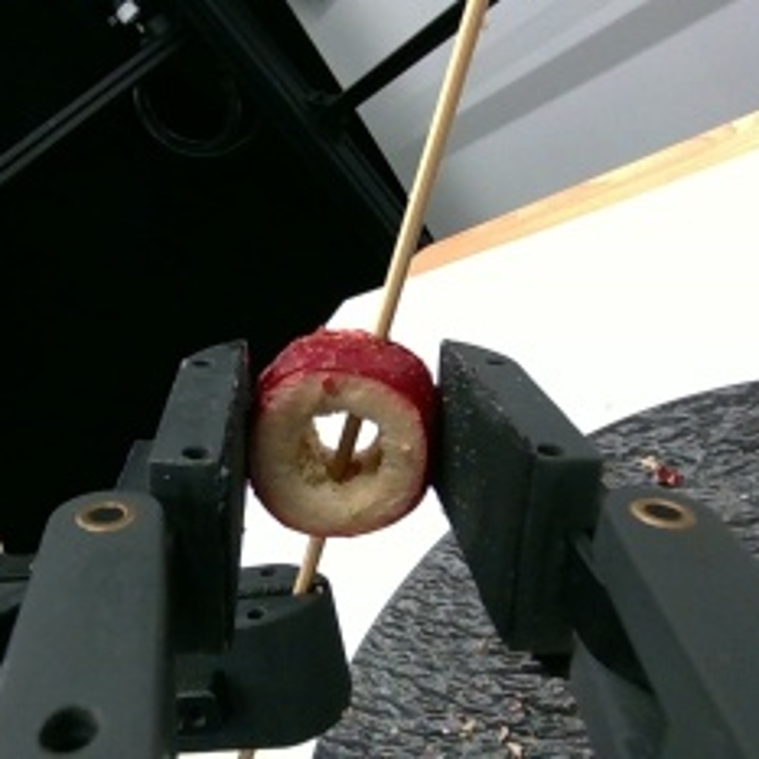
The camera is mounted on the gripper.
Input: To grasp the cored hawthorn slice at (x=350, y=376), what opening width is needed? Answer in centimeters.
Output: 2.4 cm
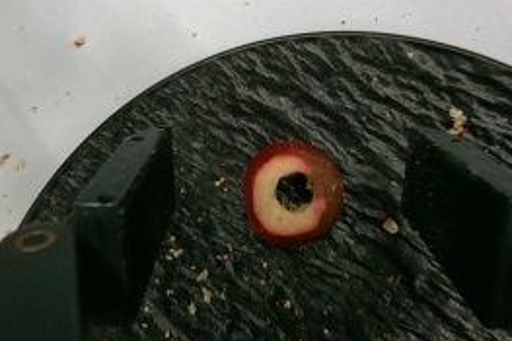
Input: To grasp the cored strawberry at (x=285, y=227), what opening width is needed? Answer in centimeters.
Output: 2.7 cm
